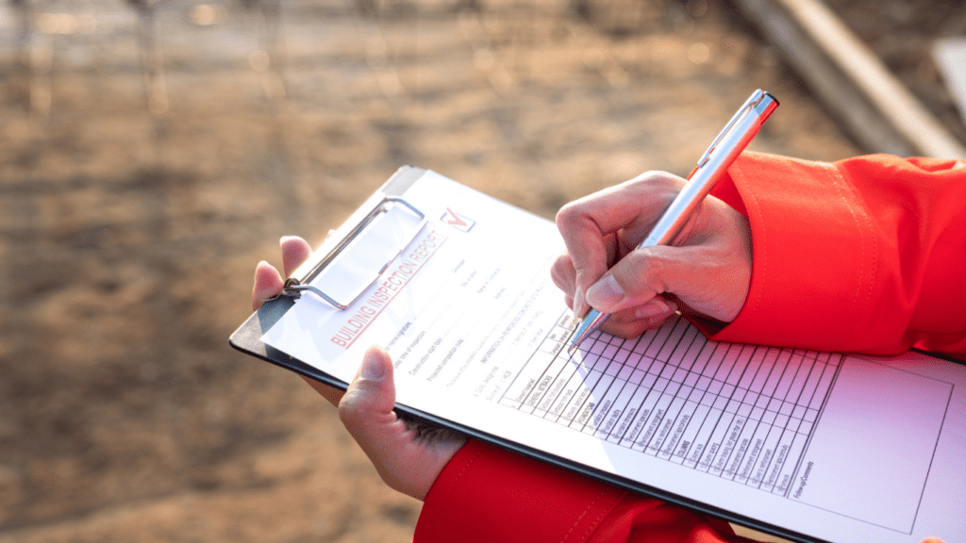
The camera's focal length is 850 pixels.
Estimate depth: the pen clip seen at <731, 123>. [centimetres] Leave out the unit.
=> 34.5
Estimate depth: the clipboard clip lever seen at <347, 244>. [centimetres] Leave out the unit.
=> 38.9
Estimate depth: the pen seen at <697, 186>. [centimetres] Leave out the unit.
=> 34.6
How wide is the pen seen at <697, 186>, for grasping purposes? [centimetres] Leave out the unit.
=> 0.9
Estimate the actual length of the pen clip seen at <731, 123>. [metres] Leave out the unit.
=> 0.039
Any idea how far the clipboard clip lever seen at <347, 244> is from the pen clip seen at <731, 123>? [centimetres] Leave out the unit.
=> 17.6
